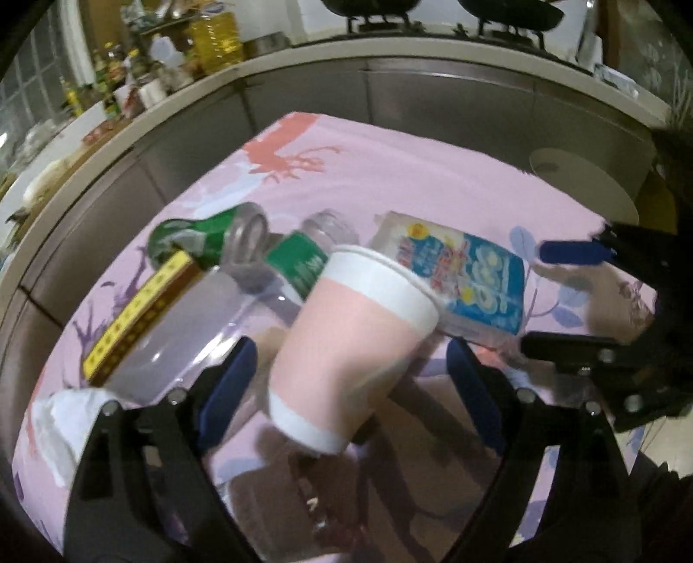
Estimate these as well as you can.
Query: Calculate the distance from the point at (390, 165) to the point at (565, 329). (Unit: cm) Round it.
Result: about 23cm
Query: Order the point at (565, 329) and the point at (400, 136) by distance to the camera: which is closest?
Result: the point at (565, 329)
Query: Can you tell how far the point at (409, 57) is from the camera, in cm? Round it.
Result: about 42cm
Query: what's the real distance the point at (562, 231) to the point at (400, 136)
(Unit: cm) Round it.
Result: about 22cm
